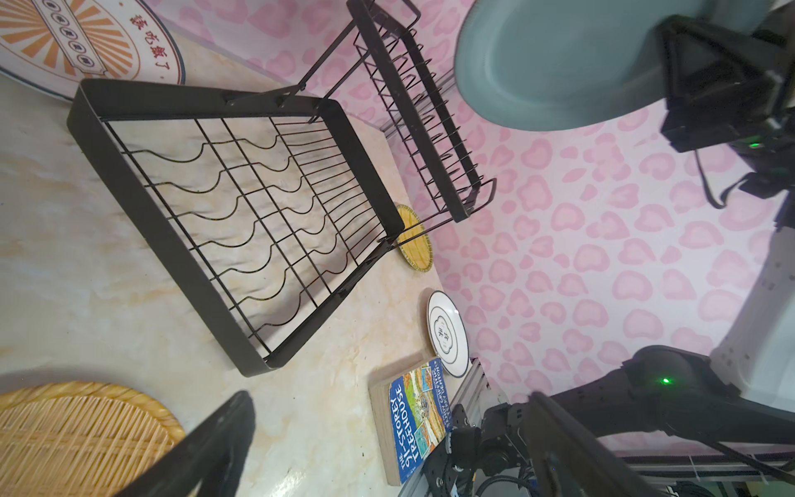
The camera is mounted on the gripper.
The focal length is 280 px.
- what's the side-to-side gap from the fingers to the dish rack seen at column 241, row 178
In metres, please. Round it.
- Left 0.19 metres
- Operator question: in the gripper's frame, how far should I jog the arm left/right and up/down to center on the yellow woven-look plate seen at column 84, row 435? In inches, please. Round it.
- Left 8 inches / down 4 inches
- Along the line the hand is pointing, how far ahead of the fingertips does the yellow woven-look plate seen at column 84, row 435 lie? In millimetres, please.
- 63 millimetres
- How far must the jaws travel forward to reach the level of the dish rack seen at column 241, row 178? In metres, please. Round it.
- 0.31 metres
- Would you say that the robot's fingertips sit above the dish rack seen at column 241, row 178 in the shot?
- No
